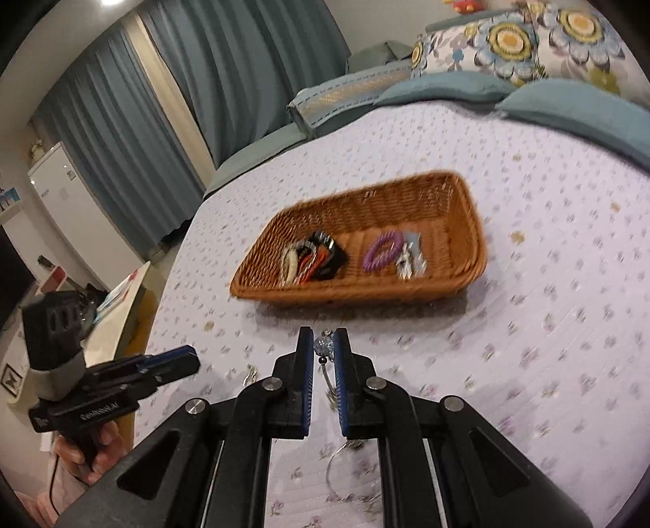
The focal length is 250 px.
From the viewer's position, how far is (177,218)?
2.117m

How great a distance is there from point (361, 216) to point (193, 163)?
6.891ft

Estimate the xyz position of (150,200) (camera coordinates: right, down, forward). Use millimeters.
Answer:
(-1647, -611, 1922)

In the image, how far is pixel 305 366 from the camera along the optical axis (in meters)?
0.088

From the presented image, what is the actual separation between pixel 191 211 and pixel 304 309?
7.476 ft

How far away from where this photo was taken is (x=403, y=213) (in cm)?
32.9

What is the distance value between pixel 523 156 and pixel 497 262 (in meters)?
0.309

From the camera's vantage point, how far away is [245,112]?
1894mm

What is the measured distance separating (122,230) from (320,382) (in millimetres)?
2533

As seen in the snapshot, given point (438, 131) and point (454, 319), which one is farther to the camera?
point (438, 131)

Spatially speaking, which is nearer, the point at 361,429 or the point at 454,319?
the point at 361,429

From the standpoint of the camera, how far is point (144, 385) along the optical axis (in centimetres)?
13.0

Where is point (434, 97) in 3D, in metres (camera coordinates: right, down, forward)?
(0.374, -0.572, 0.663)

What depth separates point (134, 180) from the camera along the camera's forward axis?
176.2cm

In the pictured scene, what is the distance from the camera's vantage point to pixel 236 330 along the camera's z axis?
1.036 ft

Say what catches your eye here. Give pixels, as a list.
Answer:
- clear beaded bracelet [324,347]

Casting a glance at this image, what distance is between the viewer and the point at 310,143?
980 mm

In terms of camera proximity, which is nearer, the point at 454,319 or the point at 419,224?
the point at 454,319
